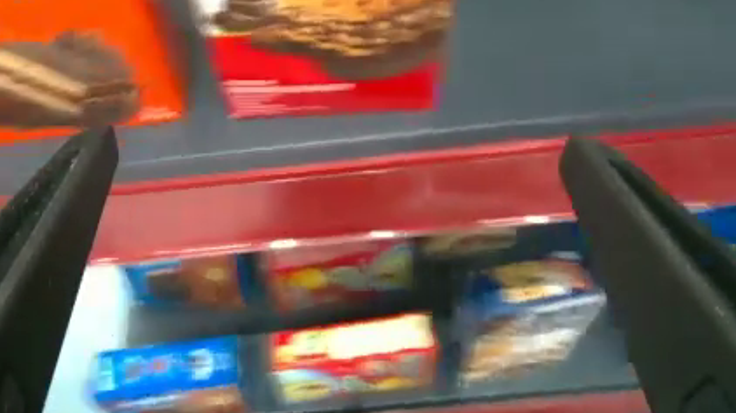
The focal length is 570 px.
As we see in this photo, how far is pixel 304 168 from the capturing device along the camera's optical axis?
0.842 feet

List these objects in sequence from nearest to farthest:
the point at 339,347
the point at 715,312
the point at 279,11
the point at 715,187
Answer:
the point at 715,312
the point at 279,11
the point at 715,187
the point at 339,347

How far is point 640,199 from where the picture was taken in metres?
0.11

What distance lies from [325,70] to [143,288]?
474 millimetres

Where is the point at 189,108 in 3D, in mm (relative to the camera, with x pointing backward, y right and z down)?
(-274, -89, -49)

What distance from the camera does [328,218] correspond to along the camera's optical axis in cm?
26.9

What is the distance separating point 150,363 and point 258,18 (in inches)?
16.30

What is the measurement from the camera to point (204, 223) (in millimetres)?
263

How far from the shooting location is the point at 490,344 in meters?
0.54

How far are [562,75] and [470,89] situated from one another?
4.7 centimetres

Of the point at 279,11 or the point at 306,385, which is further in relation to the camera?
the point at 306,385

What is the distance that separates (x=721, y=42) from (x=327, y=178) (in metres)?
0.21

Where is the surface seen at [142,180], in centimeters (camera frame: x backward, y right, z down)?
(-25.4, -10.5, -1.2)

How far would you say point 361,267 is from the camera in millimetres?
614

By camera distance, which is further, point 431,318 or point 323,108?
point 431,318

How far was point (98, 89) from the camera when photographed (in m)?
0.24

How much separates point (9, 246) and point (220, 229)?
0.18 m

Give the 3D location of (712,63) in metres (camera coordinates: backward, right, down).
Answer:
(-0.296, 0.167, -0.070)

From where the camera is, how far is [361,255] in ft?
1.97

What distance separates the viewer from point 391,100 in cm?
26.4

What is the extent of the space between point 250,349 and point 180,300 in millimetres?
102

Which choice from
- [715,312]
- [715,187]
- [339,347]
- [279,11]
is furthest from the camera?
[339,347]

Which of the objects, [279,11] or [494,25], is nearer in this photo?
[279,11]
